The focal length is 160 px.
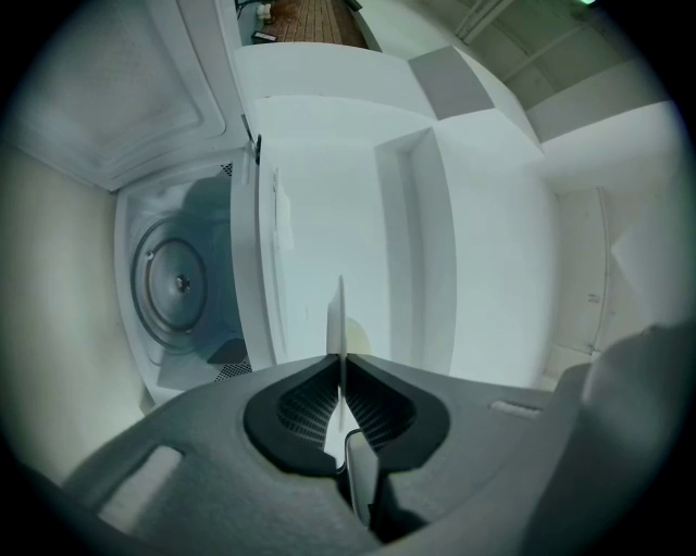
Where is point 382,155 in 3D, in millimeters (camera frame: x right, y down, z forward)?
(142, -451, 536)

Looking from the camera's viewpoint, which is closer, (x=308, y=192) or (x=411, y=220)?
(x=308, y=192)

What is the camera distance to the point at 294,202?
0.481 m

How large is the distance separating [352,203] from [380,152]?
0.251 meters

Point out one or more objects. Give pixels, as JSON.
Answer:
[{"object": "plate", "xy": [338, 310]}, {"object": "bare turntable", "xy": [174, 282]}]

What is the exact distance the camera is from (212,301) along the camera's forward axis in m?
0.340

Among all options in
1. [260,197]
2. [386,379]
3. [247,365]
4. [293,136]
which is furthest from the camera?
[293,136]

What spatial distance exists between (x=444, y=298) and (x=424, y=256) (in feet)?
0.566

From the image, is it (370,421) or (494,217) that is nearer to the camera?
(370,421)

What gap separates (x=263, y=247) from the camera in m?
0.161

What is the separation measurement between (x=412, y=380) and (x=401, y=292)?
0.543 metres

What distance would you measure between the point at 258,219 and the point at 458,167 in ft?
2.027

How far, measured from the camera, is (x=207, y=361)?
219 millimetres

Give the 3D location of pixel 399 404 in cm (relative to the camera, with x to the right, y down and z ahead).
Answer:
(2.3, 5.4, 5.6)

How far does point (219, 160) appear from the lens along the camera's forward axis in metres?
0.135

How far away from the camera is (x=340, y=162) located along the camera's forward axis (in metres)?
0.505

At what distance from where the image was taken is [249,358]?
0.530 ft

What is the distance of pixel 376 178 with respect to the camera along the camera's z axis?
0.536 m
